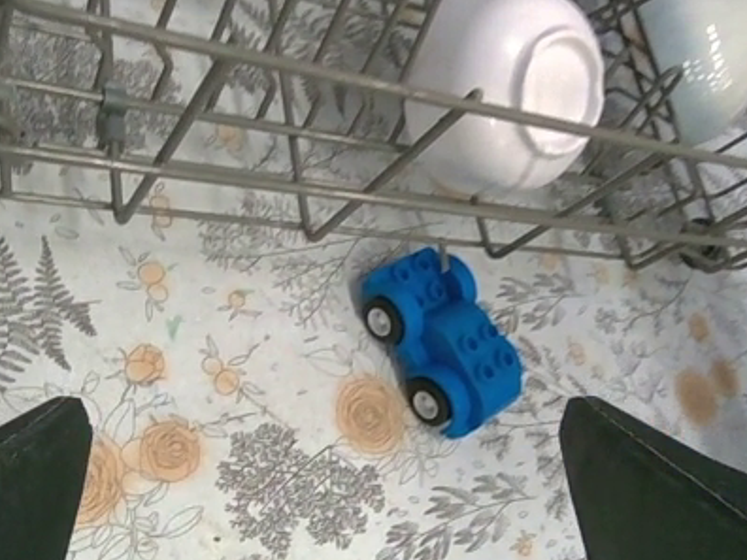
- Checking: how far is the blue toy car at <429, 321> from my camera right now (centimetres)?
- 40.8 centimetres or so.
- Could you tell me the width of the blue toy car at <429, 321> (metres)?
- Around 0.050 metres, I'd say.
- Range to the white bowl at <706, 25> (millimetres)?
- Approximately 469 millimetres.
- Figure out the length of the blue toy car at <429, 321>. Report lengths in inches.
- around 3.6 inches
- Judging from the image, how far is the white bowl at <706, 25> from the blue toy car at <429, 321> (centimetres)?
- They're about 24.8 centimetres apart.
